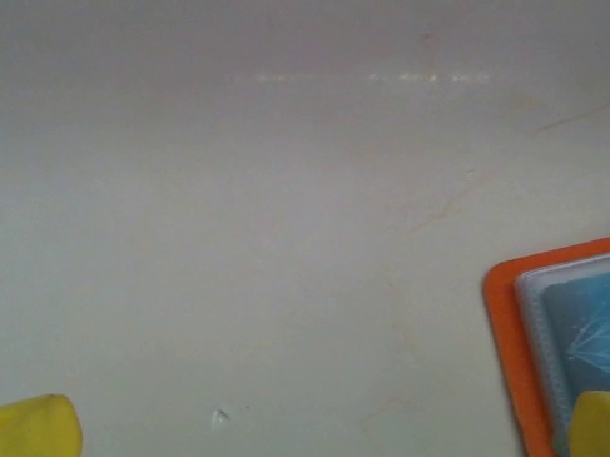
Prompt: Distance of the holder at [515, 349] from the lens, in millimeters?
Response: 137 millimeters.

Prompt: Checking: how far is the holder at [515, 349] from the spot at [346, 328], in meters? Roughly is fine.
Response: 0.05 meters.

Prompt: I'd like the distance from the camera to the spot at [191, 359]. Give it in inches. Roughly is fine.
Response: 5 inches.

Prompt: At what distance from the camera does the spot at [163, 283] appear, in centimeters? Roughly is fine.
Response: 14 centimeters.

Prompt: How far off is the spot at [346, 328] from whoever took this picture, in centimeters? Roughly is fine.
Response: 14 centimeters.

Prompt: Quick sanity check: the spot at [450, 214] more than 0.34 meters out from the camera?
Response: Nope.

